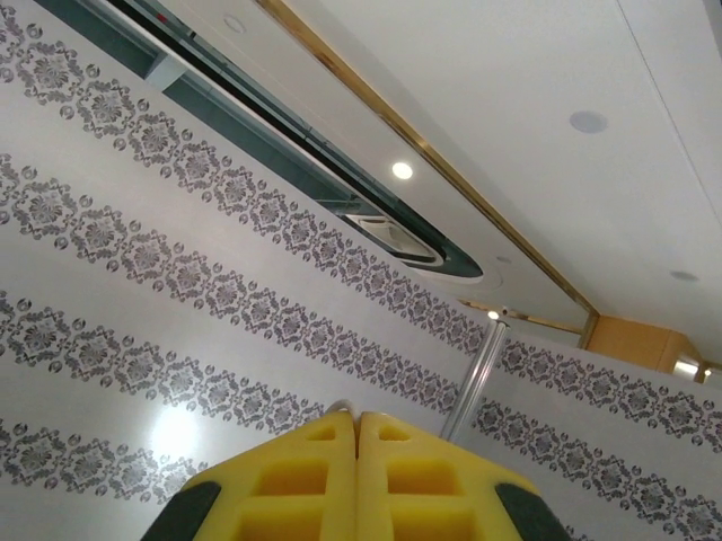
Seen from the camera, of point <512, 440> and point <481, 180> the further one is point <481, 180>.
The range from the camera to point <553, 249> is 10.4 ft.
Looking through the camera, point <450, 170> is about 9.0 ft away.
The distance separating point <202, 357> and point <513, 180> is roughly 7.6 ft.
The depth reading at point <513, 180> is 8.3 ft.
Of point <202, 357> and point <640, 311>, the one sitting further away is point <640, 311>.
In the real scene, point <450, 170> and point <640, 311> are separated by 6.6 ft, point to point.
